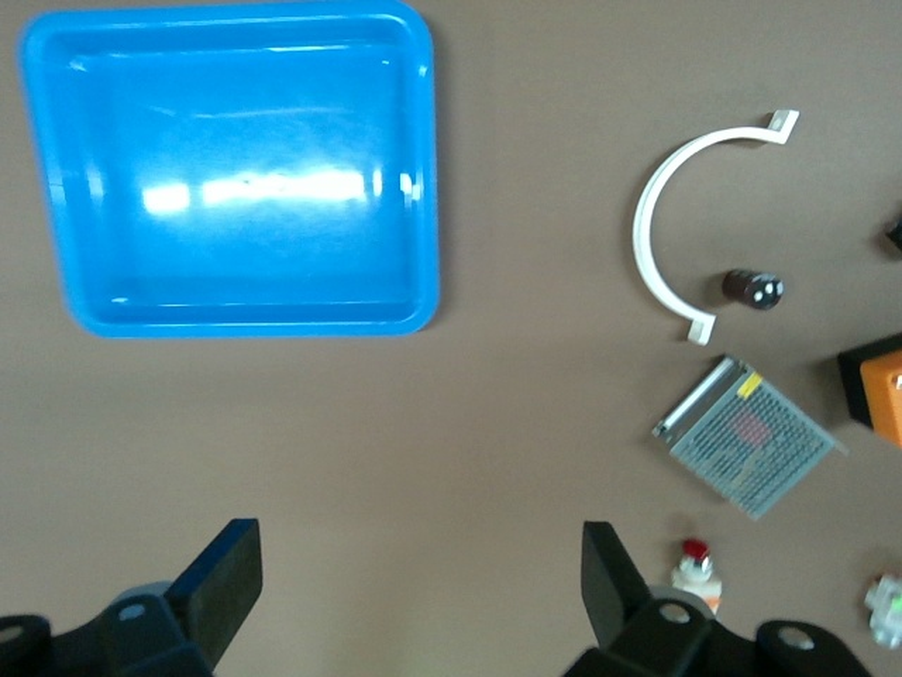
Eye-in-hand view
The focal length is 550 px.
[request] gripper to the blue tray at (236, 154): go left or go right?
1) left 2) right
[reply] 1
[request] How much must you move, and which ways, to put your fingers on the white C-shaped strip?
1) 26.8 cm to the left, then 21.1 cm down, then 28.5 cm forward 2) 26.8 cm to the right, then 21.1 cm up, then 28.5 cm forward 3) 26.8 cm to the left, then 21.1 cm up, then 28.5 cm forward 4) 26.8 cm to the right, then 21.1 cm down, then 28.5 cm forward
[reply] 2
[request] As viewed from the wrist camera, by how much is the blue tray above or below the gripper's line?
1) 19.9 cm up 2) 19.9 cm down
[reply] 1
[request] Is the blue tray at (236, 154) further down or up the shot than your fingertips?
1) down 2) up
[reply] 2
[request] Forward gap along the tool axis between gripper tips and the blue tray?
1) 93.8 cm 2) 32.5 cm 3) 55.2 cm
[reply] 2
